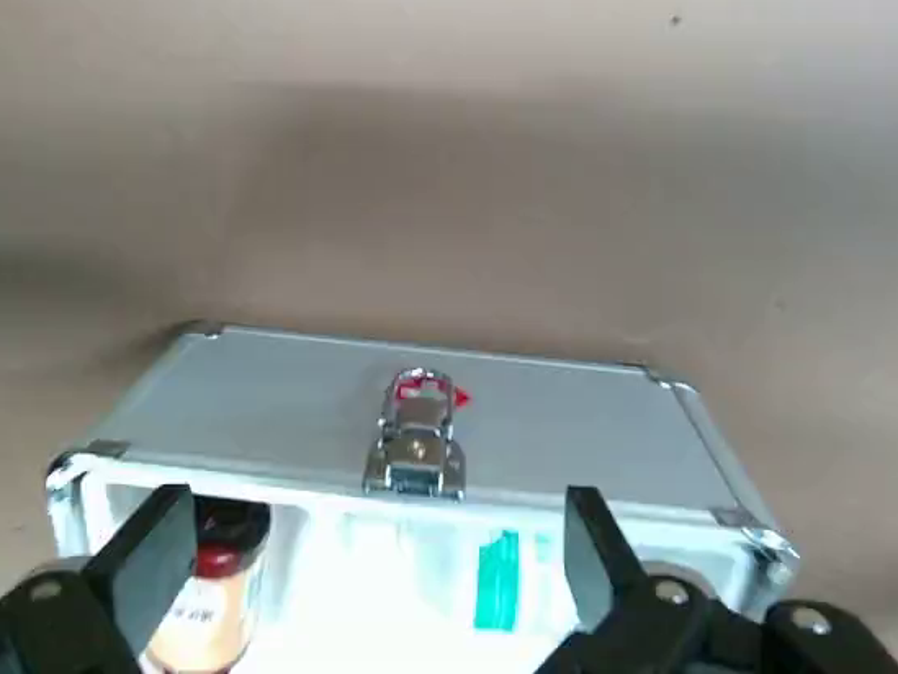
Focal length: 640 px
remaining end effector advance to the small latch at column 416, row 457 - 5 centimeters.
